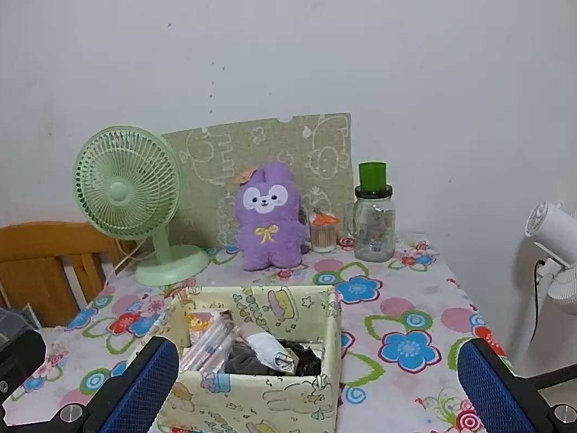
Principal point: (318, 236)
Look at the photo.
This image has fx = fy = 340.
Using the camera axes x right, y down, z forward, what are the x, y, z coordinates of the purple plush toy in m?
(-0.085, -0.016, 0.644)
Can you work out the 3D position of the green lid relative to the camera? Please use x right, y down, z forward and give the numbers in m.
(0.102, -0.127, 0.598)
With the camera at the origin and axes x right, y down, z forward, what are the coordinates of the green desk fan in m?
(-0.325, -0.120, 0.502)
